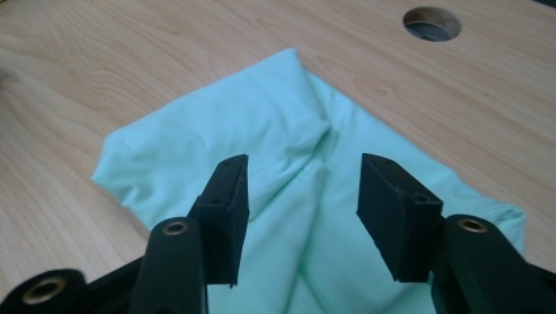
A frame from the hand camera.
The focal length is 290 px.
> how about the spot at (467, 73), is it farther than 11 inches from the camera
Nope
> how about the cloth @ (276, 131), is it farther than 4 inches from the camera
Yep
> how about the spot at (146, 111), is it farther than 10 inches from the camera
Nope
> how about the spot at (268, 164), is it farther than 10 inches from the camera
Nope
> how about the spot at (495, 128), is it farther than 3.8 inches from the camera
Yep
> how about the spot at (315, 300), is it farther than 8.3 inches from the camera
Nope
